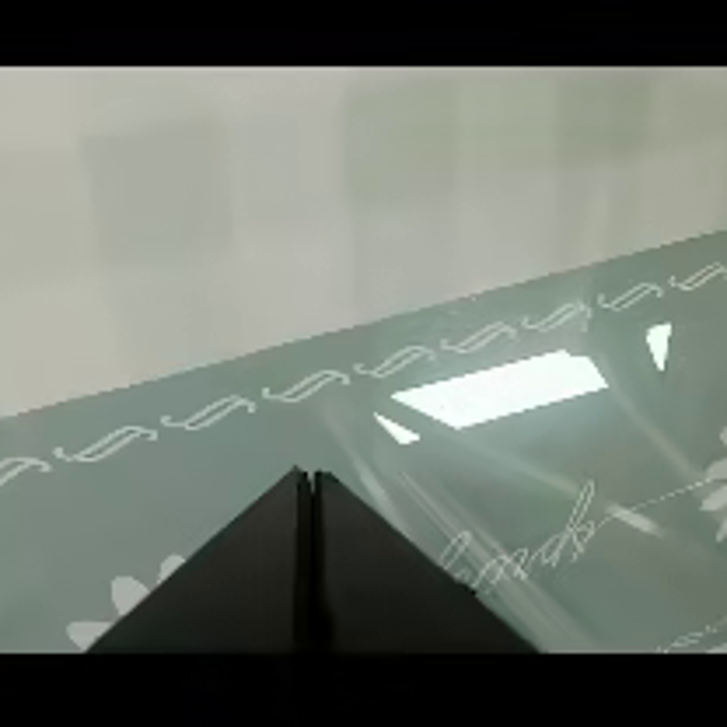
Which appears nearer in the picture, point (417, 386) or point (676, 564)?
point (417, 386)

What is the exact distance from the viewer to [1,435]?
0.255 m

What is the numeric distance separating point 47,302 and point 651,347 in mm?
247

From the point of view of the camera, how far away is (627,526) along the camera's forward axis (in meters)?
0.411

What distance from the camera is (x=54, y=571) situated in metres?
0.284

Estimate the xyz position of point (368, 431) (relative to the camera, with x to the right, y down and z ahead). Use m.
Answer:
(0.002, 0.026, 0.318)

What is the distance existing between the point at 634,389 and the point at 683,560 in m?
0.126

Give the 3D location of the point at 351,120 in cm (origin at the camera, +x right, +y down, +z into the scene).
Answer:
(-0.4, -7.5, 25.9)

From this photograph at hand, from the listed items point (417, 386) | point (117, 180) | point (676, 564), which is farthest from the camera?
point (676, 564)

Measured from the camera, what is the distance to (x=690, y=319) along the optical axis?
0.366 m

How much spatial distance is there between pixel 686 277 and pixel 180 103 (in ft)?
0.733

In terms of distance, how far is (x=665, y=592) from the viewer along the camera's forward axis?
44.8cm

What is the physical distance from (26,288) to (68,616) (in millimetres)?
125

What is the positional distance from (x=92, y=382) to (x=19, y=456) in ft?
0.109

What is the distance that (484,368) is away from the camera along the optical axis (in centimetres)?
32.8

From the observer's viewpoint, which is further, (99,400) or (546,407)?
(546,407)

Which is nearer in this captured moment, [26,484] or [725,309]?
[26,484]

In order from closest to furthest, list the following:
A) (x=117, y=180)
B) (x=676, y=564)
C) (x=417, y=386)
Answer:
(x=117, y=180) < (x=417, y=386) < (x=676, y=564)

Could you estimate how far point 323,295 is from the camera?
0.282 meters

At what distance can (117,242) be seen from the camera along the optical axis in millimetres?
244

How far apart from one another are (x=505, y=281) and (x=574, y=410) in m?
0.079

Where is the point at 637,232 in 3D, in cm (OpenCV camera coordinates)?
(10.6, -5.1, 33.0)

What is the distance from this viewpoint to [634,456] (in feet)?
1.282
